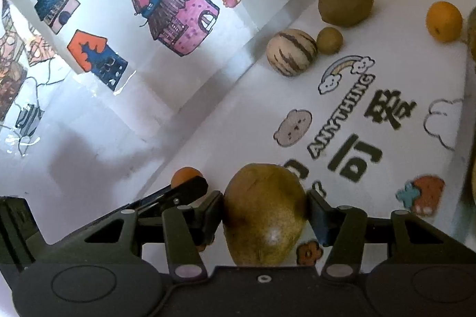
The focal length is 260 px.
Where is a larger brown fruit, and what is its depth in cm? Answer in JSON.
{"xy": [264, 198], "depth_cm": 11.8}
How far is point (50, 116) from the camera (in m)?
0.229
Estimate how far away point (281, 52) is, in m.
0.248
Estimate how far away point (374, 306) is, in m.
0.042
